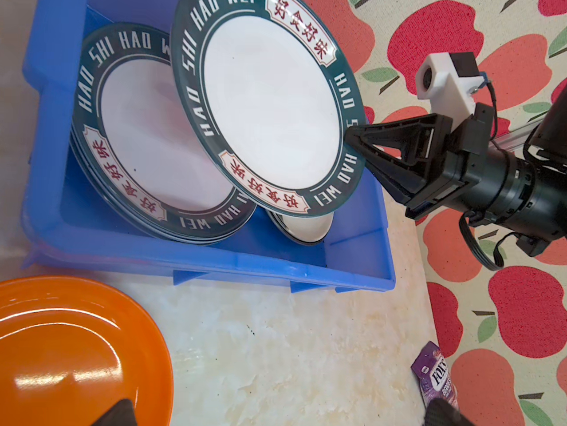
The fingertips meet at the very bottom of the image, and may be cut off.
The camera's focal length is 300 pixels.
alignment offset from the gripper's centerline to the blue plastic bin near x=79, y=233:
left: 0.089 m, up: 0.031 m
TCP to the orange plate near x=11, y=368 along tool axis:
0.063 m
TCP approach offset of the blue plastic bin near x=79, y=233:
0.060 m
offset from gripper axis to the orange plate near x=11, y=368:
left: 0.154 m, down: 0.050 m
